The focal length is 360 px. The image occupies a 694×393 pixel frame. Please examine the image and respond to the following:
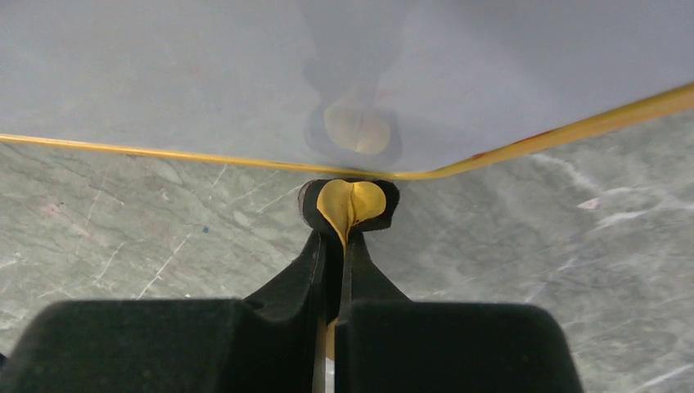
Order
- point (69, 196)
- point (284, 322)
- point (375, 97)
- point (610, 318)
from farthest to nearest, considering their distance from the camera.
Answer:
1. point (610, 318)
2. point (69, 196)
3. point (375, 97)
4. point (284, 322)

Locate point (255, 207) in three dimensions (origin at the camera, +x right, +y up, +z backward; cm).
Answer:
(-4.6, -0.6, -16.5)

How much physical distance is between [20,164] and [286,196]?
118 millimetres

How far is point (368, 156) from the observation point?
0.511 ft

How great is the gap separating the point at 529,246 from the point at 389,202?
8.1cm

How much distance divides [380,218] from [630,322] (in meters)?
0.174

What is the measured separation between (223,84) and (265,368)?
11.9 cm

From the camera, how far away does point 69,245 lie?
0.177 metres

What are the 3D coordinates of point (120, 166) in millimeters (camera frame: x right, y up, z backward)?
(-103, 12, -156)

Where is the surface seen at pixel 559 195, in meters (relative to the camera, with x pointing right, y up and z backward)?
(0.094, 0.000, -0.161)

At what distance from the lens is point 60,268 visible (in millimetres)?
185

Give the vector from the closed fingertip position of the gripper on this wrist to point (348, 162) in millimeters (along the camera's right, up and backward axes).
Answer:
(3, 33, -9)

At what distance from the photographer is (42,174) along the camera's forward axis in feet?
0.519

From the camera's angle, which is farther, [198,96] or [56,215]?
[56,215]

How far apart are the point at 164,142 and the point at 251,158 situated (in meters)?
0.038

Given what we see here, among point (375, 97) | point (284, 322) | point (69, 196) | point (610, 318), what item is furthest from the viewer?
point (610, 318)

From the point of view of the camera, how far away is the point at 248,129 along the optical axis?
0.149 metres

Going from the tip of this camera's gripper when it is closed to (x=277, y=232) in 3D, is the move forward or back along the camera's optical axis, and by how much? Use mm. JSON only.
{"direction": "forward", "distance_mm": 23}

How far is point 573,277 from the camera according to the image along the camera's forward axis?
18.6 centimetres

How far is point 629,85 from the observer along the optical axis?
0.137m

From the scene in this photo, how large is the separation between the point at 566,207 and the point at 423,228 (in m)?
0.067

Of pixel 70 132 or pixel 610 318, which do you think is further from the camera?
pixel 610 318

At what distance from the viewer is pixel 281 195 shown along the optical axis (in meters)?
0.162

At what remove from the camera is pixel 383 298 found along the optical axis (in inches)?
3.09

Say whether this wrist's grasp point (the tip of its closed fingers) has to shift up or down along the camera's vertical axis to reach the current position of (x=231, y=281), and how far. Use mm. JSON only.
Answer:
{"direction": "down", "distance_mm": 27}

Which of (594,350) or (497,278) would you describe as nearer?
(497,278)

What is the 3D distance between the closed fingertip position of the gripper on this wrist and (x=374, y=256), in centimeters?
3.7
